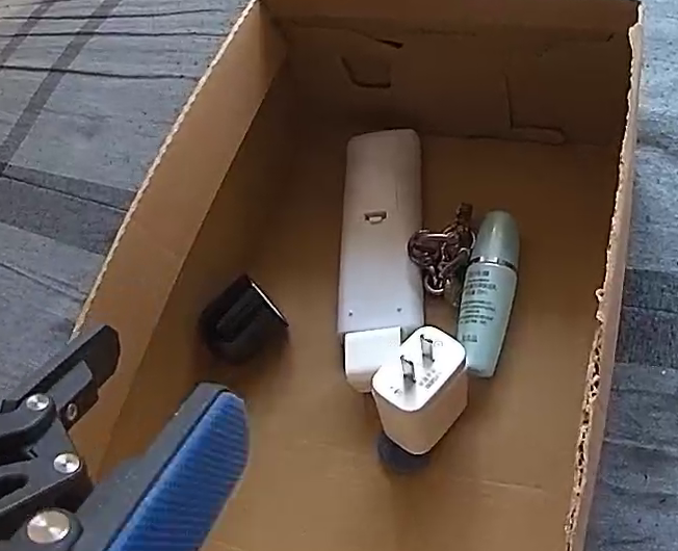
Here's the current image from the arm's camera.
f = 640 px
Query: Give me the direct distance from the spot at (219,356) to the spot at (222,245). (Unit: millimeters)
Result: The estimated distance from the spot at (222,245) to the spot at (219,356) is 60 millimeters.
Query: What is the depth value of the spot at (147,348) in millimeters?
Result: The camera's distance to the spot at (147,348) comes out to 308 millimeters.
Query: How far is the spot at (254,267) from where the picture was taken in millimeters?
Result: The spot at (254,267) lies at roughly 388 millimeters from the camera.
